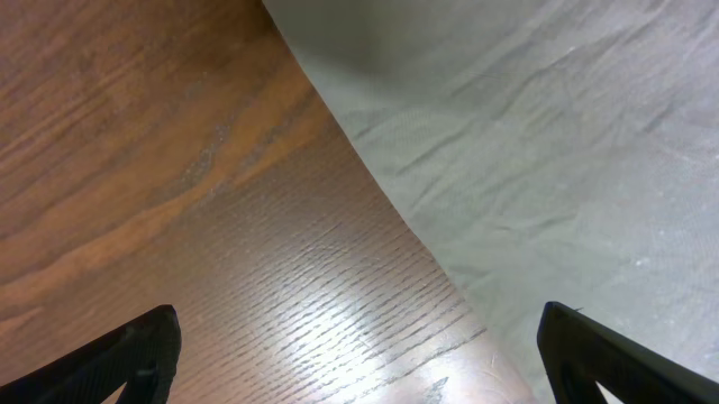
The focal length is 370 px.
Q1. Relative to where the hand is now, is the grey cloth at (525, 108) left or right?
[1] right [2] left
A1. [1]

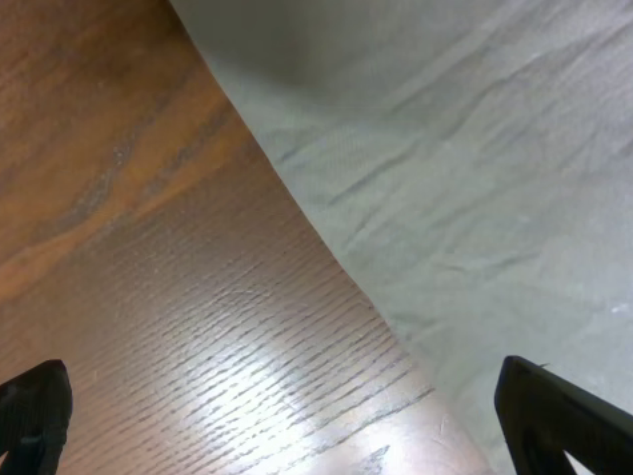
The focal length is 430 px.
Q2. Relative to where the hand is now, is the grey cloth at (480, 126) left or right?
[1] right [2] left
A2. [1]

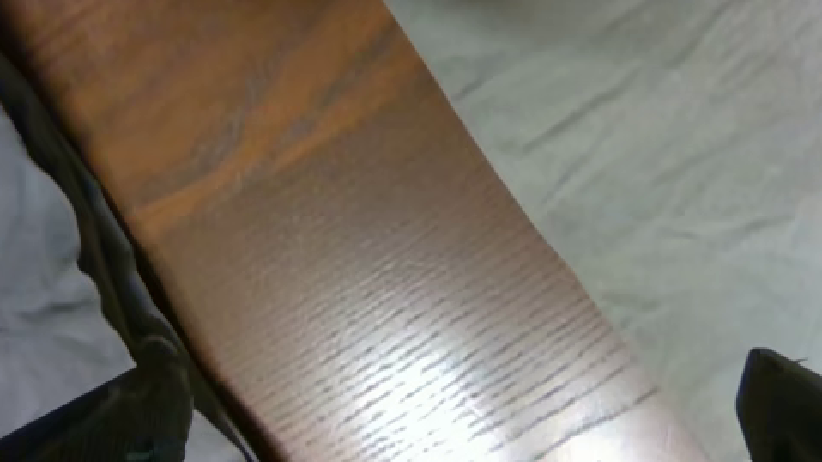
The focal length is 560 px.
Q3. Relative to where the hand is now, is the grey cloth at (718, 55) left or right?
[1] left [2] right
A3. [2]

